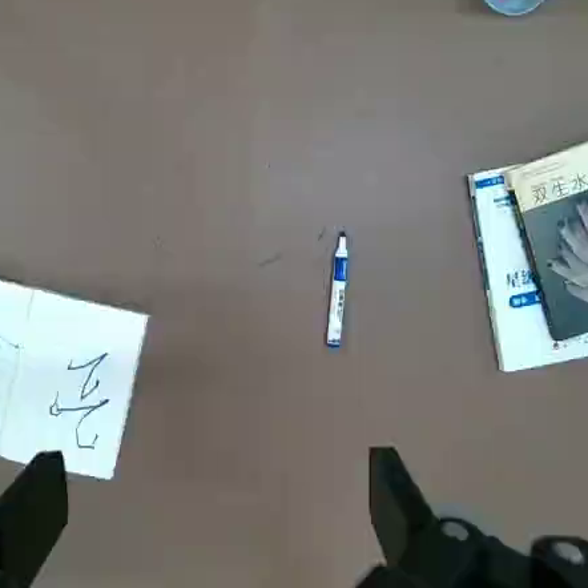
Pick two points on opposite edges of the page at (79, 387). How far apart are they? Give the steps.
Real size ≈ 13.2 cm
Edge pixels: (22, 374), (129, 399)
Size in pixels = √((129 − 22)² + (399 − 374)²) = 110 px
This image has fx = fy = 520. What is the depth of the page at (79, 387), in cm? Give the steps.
Depth = focal length × real size ÷ size in pixels = 520 × 13.2 ÷ 110 = 62.4 cm
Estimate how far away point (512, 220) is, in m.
0.589
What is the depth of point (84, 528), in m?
0.641
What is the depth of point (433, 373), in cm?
61.9
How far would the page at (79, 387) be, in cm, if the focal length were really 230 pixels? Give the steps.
Depth = focal length × real size ÷ size in pixels = 230 × 13.2 ÷ 110 = 27.6 cm
